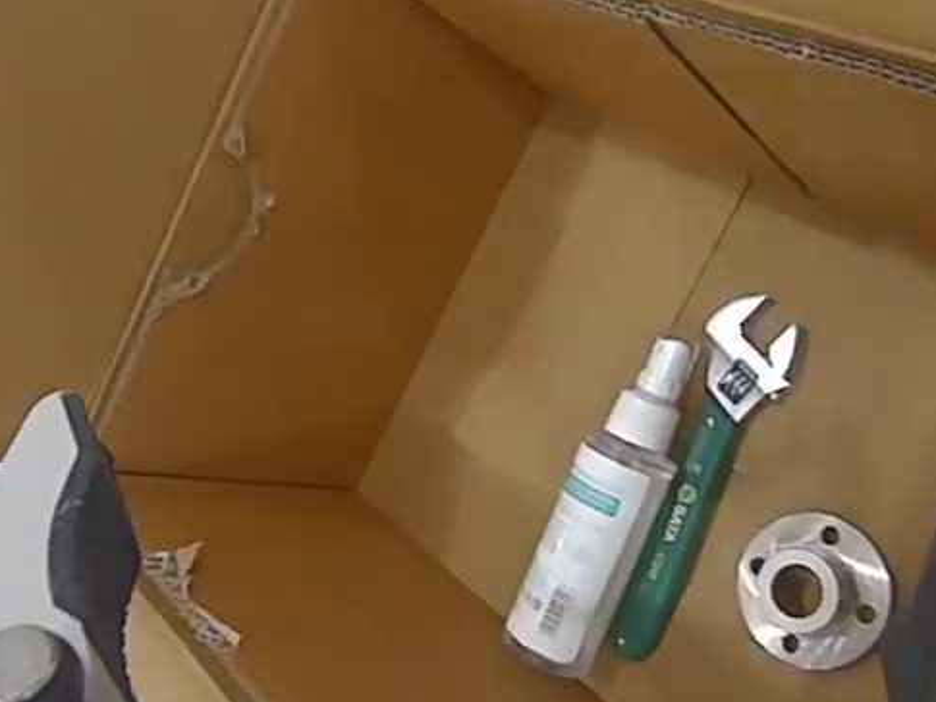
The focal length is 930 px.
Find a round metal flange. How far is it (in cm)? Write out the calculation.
Pixel: (815, 587)
Edges: (815, 512), (815, 670)
Apparent size = 670 - 512 = 158 px
Physical size ≈ 5.6 cm
Depth = focal length · physical size / apparent size = 930 · 5.6 / 158 = 33.0 cm
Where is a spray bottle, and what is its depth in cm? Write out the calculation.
Pixel: (618, 481)
Edges: (539, 667), (676, 340)
Apparent size = √((676 - 539)² + (667 - 340)²) = 355 px
Physical size ≈ 13.9 cm
Depth = focal length · physical size / apparent size = 930 · 13.9 / 355 = 36.4 cm
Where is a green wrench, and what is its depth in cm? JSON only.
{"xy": [745, 375], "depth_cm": 36.4}
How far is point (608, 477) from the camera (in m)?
0.356
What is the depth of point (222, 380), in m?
0.379
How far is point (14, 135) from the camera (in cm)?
28.9
